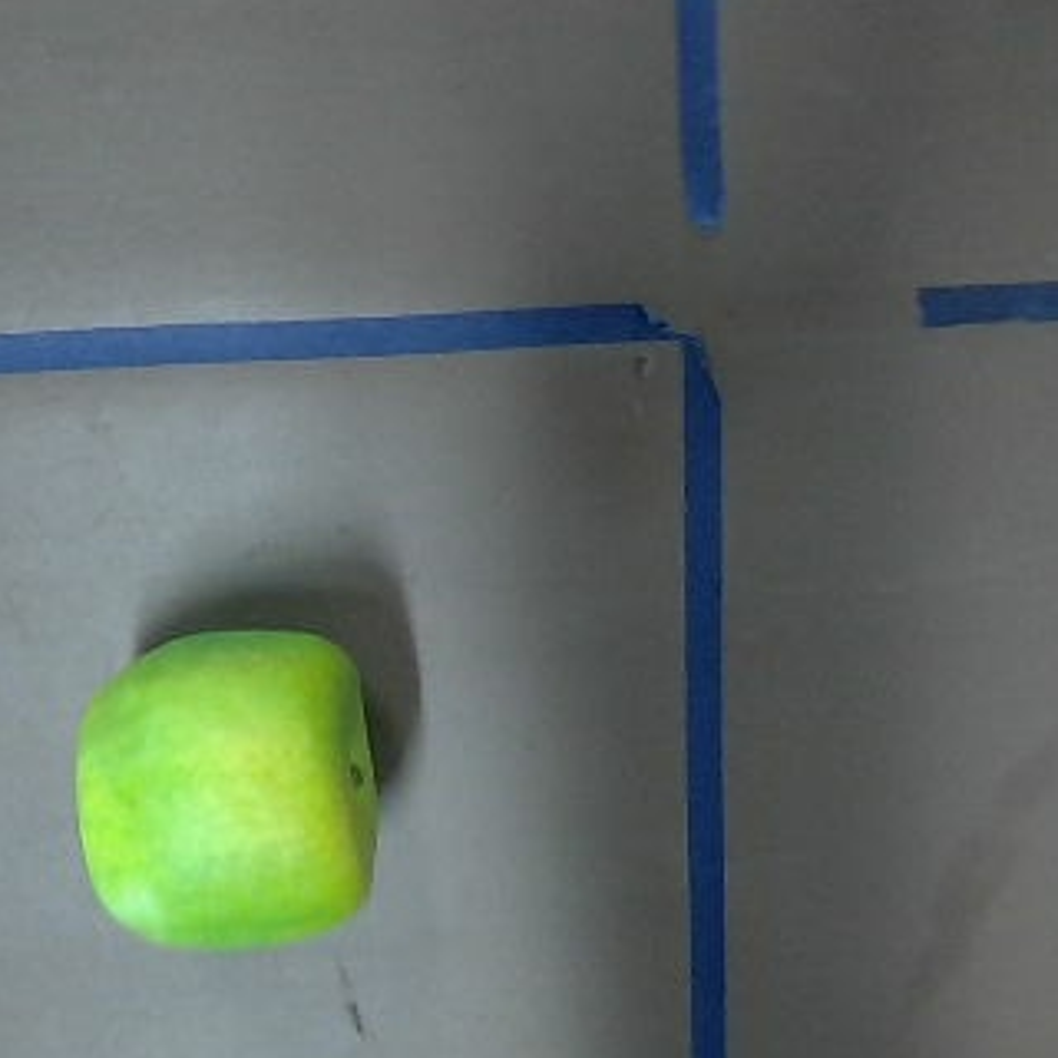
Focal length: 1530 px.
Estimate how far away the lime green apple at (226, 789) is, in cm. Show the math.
Actual span ≈ 7.5 cm
Edge pixels: (226, 633), (226, 947)
Apparent span = 947 - 633 = 314 px
Depth = focal length × actual span / apparent span = 1530 × 7.5 / 314 = 36.5 cm
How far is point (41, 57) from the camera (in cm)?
37.4
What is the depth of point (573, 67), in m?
0.375
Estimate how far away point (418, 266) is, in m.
0.387
